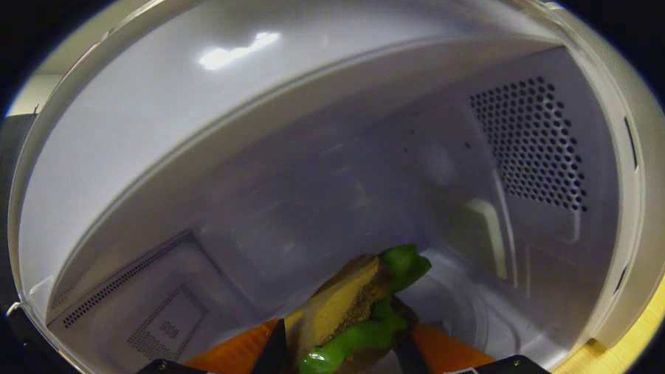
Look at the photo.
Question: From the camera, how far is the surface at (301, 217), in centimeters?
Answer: It's roughly 22.7 centimeters from the lens.

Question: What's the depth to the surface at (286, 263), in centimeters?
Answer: Somewhere near 23.9 centimeters.

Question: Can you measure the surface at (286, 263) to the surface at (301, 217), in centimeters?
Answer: Close to 6.2 centimeters.

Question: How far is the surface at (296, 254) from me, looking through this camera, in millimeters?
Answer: I'd say 237 millimeters.

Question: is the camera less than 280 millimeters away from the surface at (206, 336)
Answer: yep

